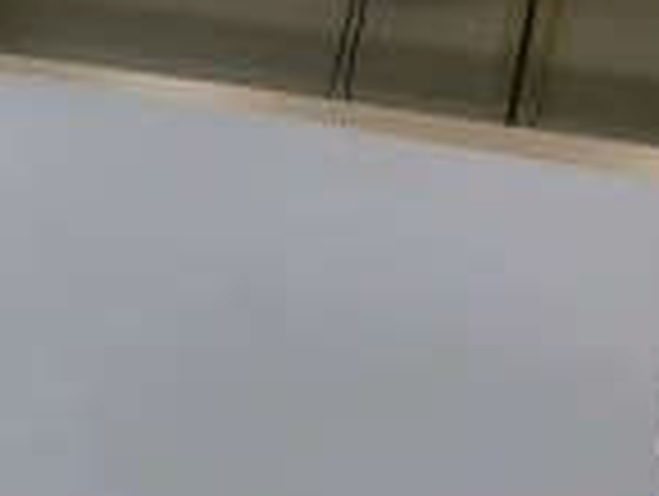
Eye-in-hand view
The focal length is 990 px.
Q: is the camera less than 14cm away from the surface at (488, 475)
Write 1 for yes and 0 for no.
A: 0
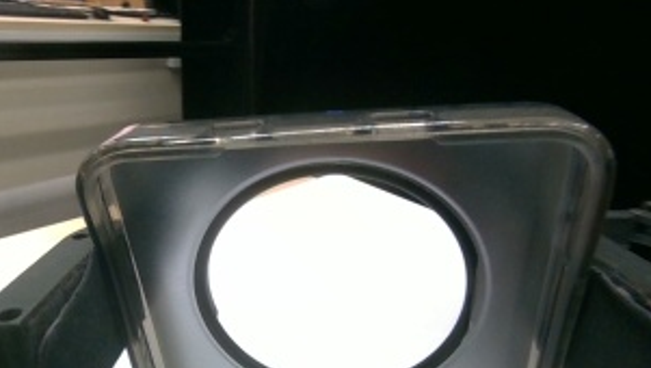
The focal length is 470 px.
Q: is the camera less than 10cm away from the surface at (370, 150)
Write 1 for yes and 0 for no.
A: 1
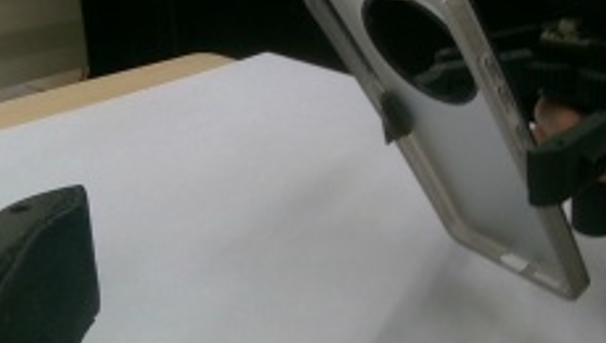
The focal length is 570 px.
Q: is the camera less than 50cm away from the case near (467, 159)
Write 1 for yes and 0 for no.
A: 1
